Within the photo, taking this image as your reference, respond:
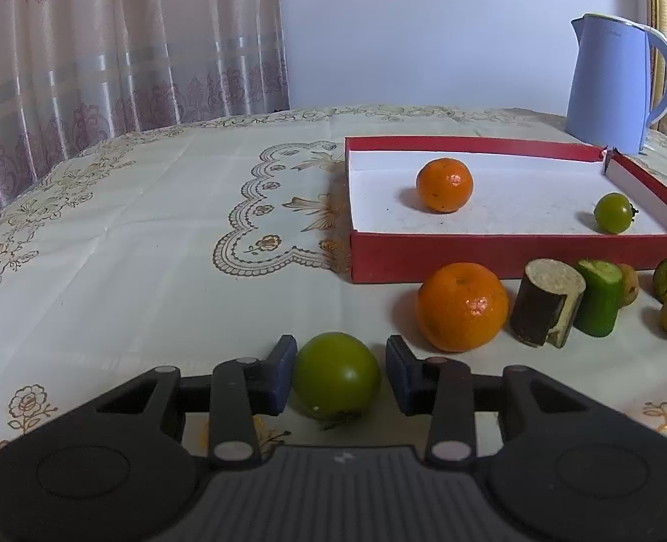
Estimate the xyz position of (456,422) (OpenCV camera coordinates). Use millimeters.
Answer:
(26, 32, 71)

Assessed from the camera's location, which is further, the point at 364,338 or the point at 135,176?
the point at 135,176

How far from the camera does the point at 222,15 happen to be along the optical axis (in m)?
0.950

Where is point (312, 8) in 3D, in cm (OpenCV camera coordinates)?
(-7.9, -90.4, 105.3)

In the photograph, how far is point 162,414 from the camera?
7.3 cm

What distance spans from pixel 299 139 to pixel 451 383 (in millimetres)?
437

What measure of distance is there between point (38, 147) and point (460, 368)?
2.768 ft

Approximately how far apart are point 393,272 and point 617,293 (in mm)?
130

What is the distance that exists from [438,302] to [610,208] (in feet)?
0.665

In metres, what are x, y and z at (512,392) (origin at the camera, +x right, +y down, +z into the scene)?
(0.044, 0.030, 0.081)

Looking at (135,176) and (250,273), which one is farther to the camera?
(135,176)

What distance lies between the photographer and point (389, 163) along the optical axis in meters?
0.352

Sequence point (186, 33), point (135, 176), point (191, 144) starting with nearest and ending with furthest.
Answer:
point (135, 176), point (191, 144), point (186, 33)

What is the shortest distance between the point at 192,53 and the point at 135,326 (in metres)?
0.956

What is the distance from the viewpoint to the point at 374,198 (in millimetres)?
305

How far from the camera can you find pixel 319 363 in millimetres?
130

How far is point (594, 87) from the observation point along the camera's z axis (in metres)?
0.435

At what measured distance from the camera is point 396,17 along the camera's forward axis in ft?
3.245

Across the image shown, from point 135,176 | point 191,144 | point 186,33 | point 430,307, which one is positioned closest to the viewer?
point 430,307

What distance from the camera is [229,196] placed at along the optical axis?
32.9cm

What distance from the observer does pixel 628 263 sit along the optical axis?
19.9 cm

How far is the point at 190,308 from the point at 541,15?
4.044 feet
